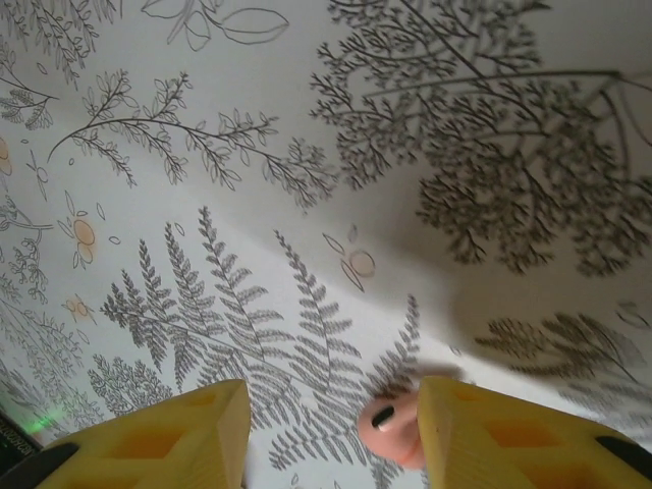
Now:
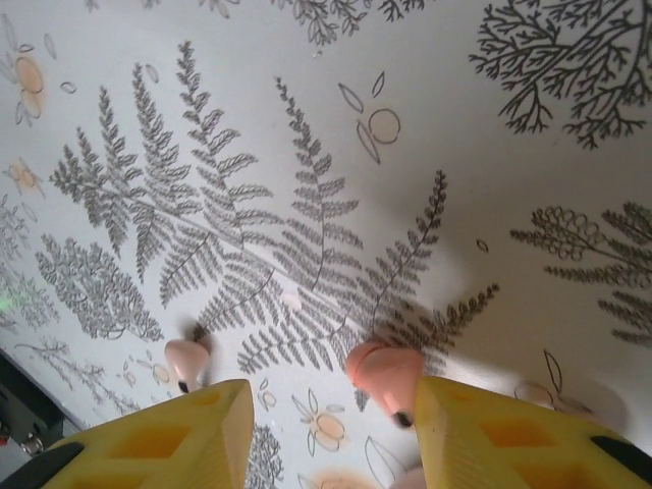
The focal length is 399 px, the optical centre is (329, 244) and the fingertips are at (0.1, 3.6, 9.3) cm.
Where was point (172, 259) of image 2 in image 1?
[205, 371]
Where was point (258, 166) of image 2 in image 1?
[268, 296]
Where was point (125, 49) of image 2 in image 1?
[158, 212]
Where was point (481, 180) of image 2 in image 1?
[443, 301]
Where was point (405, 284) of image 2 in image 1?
[401, 385]
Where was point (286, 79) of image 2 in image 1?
[283, 232]
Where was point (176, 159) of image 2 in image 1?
[203, 292]
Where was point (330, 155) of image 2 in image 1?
[324, 286]
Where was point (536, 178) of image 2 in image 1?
[485, 298]
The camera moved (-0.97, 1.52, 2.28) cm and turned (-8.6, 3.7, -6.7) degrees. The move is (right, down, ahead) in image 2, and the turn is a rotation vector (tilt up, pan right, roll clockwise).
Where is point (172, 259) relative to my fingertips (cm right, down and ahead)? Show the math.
Same point in image 1: (205, 371)
Lens distortion: small
Without the rotation = (205, 371) rotated by (8.6, -3.7, 6.7) degrees = (170, 293)
Shift in y = 293 - 259 = 34 px
Pixels from centre = 293 - 244 = 49 px
Depth = (focal length × move down - pixels from centre × move ahead) / shift = (399 × 1.52 - 49 × 2.28) / 34 = (606.48 - 111.72) / 34 = 494.76 / 34 = 14.6 cm
Right of the camera = (x - centre x) × depth / focal length = (172 - 329) × 14.6 / 399 = -5.7 cm
Down from the camera = (y - centre y) × depth / focal length = (259 - 244) × 14.6 / 399 = 0.5 cm
Offset = (right, down, depth) - fingertips = (-5.7, 0.5, 14.6) - (0.1, 3.6, 9.3) = (-5.8, -3.1, 5.3) cm
Would closing now pinch that exact spot? no
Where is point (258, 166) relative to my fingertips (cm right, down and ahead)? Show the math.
Same point in image 1: (268, 296)
Lens distortion: small
Without the rotation = (268, 296) rotated by (8.6, -3.7, 6.7) degrees = (240, 227)
Shift in y = 227 - 166 = 61 px
Pixels from centre = 227 - 244 = -17 px
Depth = (focal length × move down - pixels from centre × move ahead) / shift = (399 × 1.52 - (-17) × 2.28) / 61 = (606.48 - (-38.76)) / 61 = 645.24 / 61 = 10.6 cm
Right of the camera = (x - centre x) × depth / focal length = (258 - 329) × 10.6 / 399 = -1.9 cm
Down from the camera = (y - centre y) × depth / focal length = (166 - 244) × 10.6 / 399 = -2.1 cm
Offset = (right, down, depth) - fingertips = (-1.9, -2.1, 10.6) - (0.1, 3.6, 9.3) = (-2.0, -5.7, 1.3) cm
Would closing now pinch that exact spot? no
